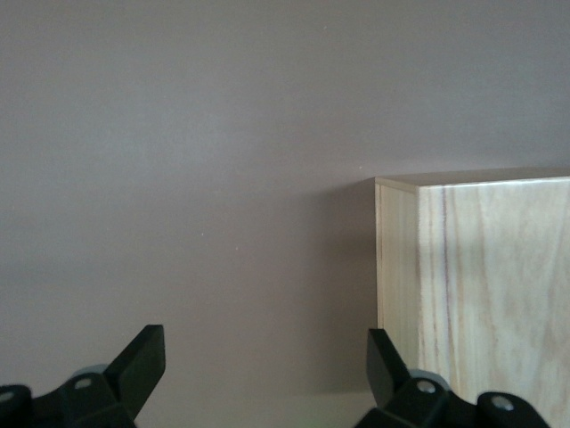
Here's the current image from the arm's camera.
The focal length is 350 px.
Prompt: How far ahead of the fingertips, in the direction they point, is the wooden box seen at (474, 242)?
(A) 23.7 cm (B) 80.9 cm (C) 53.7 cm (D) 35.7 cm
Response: (A) 23.7 cm

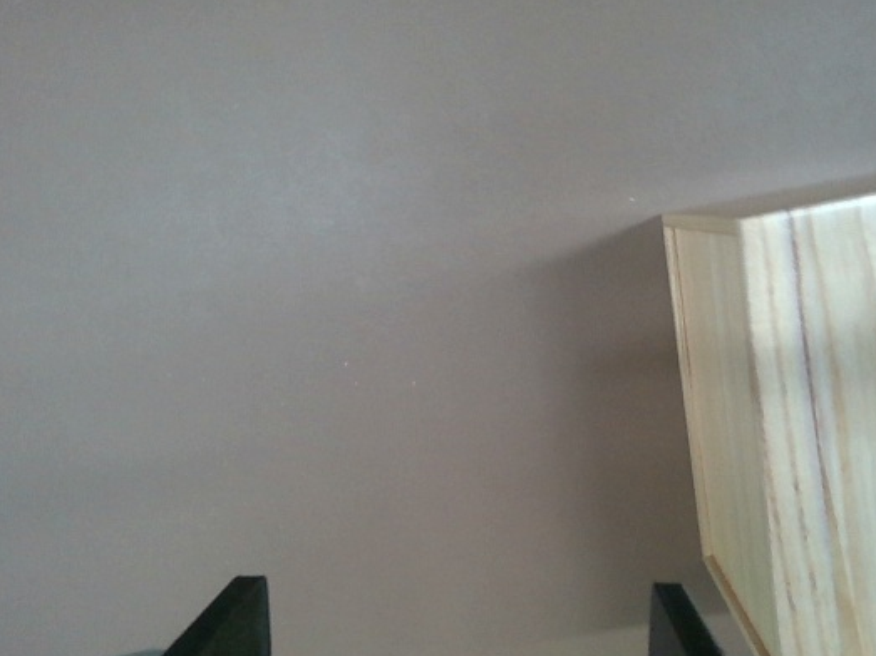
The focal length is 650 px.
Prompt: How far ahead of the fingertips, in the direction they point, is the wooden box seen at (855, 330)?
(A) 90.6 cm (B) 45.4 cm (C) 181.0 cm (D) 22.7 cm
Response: (D) 22.7 cm

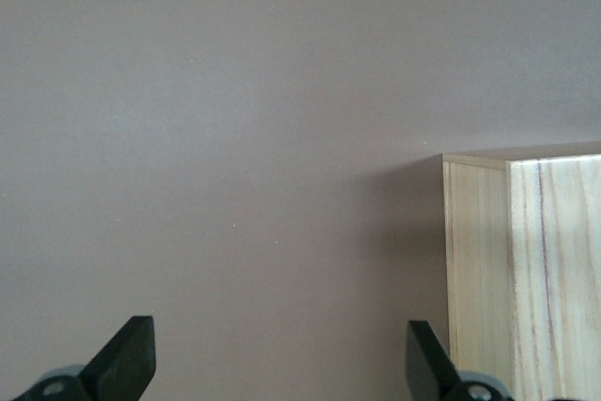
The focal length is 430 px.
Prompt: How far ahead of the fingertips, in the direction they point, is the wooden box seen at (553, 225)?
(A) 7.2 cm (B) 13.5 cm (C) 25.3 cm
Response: (C) 25.3 cm

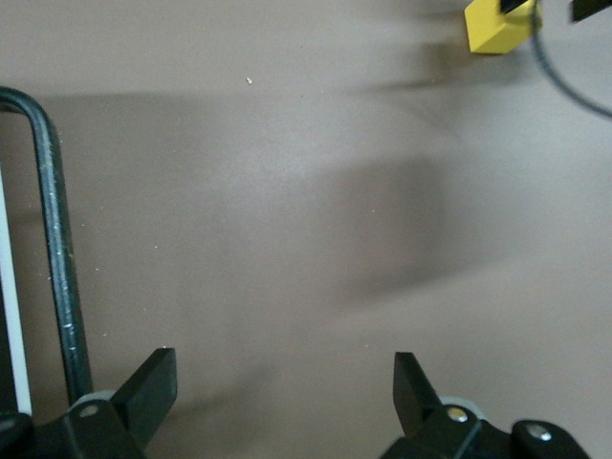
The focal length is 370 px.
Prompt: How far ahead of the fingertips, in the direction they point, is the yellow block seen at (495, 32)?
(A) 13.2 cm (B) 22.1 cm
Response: (B) 22.1 cm

